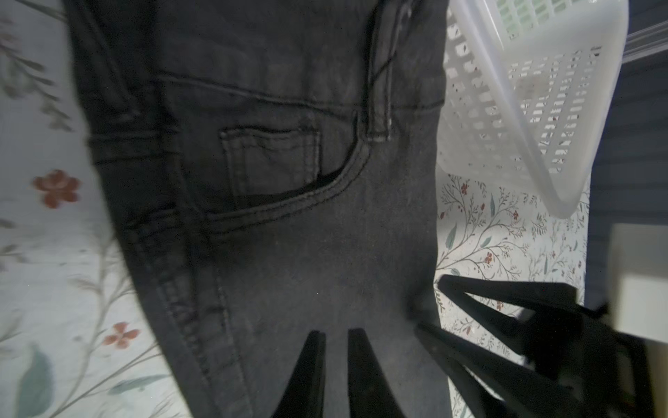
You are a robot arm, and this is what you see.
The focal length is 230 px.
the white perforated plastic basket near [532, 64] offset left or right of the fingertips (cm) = 21.9 to the right
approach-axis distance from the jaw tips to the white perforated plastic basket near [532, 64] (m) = 0.233
